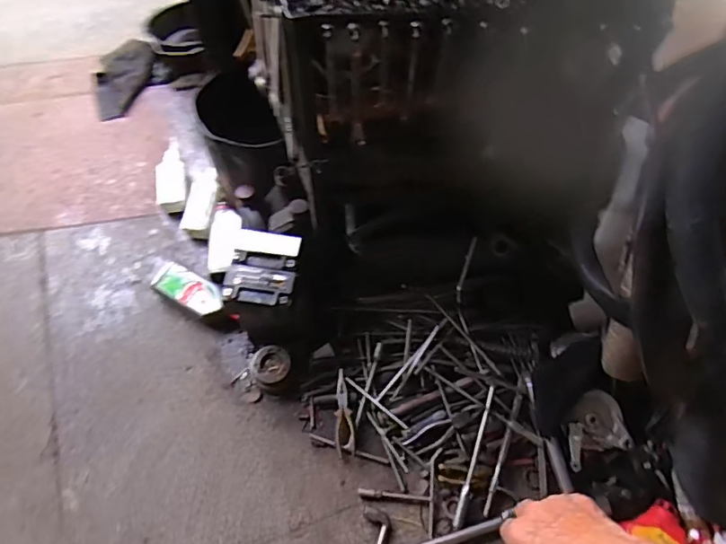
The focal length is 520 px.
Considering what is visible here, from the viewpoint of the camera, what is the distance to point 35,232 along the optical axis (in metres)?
1.507

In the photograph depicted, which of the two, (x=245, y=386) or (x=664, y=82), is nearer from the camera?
(x=664, y=82)

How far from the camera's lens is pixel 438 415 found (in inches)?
47.01

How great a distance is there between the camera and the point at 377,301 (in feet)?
4.234

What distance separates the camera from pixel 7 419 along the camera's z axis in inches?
47.22

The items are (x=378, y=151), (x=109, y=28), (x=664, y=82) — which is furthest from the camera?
(x=109, y=28)

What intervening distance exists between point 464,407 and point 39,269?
117.4 cm

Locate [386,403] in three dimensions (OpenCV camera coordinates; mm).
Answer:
(55, 306, 1215)

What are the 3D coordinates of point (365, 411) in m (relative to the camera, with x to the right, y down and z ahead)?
(0.005, 0.322, 1.203)

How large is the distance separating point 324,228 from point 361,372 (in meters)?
0.353

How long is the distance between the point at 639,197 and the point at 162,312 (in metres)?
1.102

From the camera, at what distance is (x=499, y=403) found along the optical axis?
120.4cm

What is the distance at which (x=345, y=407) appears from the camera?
1204mm

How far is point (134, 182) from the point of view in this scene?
5.129 feet

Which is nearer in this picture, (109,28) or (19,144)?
(19,144)

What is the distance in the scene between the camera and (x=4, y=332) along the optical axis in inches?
52.04

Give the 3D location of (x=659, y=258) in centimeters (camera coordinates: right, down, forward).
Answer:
(44.4, -2.0, 78.2)

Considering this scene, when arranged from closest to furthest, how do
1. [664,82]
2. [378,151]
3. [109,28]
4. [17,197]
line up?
[664,82]
[378,151]
[17,197]
[109,28]

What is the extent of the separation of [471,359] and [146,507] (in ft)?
2.608

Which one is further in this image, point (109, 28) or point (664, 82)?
point (109, 28)

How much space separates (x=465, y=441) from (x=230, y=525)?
542mm

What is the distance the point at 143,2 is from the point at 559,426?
2.175 meters

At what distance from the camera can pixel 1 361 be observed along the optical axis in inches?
50.19
